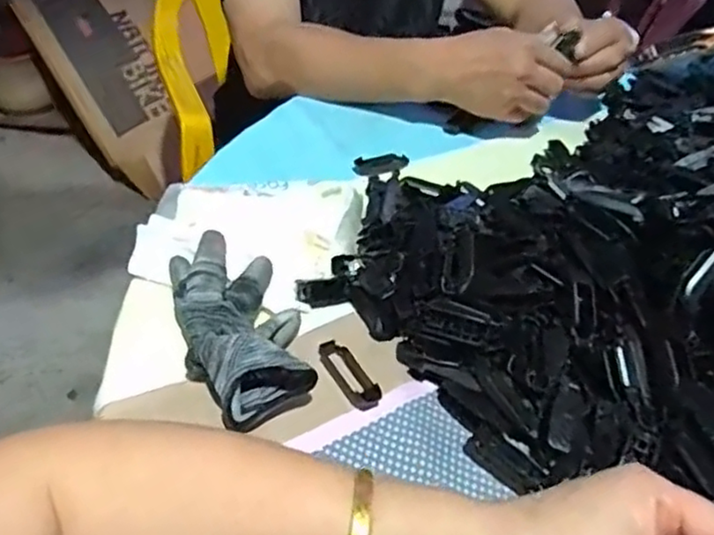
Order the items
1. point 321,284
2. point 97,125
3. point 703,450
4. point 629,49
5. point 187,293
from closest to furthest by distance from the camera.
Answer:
point 703,450 < point 187,293 < point 321,284 < point 629,49 < point 97,125

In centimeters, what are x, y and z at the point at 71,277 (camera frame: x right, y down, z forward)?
(-73.3, 2.5, 167.5)

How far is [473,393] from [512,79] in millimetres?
361

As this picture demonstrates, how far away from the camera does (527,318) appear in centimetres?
42.6

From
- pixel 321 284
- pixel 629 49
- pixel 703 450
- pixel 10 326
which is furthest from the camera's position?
pixel 10 326

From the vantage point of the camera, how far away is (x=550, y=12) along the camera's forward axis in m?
1.017

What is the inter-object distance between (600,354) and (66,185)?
7.586 feet

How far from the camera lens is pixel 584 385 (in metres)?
0.407

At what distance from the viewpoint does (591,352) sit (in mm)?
414

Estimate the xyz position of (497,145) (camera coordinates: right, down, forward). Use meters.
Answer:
(0.151, -0.131, 0.713)

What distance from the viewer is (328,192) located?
1.803 feet

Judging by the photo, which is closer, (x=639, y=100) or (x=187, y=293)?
(x=187, y=293)

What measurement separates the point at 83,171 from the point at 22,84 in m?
0.365

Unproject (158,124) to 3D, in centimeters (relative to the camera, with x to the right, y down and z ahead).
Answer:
(-61.2, -44.0, 200.5)

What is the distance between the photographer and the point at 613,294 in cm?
42.1

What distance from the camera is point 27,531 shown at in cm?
26.9

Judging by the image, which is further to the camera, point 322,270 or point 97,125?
point 97,125

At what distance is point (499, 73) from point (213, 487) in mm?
505

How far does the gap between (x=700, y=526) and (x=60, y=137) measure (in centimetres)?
251.4

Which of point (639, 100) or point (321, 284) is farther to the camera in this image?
point (639, 100)

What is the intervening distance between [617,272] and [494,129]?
334 mm

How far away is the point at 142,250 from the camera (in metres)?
0.480

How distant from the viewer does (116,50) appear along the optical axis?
6.823 ft
